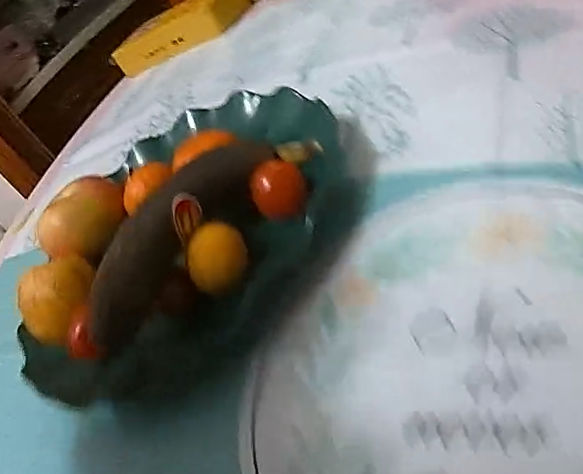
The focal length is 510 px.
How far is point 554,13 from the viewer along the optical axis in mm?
332

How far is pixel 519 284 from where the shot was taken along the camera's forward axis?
0.187 m

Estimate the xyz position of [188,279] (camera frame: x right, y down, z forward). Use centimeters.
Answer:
(-5.2, 1.9, 25.1)

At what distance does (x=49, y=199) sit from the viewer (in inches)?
20.91

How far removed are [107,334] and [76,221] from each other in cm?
11.9

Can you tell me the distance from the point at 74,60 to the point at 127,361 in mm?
1508

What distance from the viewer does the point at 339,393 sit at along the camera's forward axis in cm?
19.2

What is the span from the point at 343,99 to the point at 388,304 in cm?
18.8

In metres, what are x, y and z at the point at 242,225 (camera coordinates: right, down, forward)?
(-0.027, -0.007, 0.282)

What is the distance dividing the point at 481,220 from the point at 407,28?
0.815 feet

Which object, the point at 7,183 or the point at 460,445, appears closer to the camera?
the point at 460,445

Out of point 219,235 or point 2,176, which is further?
point 2,176

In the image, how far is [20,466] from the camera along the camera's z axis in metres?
0.267

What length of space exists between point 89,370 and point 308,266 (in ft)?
0.445

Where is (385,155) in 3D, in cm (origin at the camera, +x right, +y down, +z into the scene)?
(5.1, -4.7, 28.2)

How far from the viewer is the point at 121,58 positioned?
0.684 meters

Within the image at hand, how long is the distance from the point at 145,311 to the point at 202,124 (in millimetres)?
192

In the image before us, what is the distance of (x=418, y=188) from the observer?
25.2 centimetres

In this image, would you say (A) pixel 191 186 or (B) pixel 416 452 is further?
(A) pixel 191 186

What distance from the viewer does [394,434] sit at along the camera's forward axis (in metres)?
0.169

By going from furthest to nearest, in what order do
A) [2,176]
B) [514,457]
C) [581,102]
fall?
[2,176], [581,102], [514,457]

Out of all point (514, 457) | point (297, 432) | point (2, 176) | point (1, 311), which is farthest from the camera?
point (2, 176)

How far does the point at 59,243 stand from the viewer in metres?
0.301
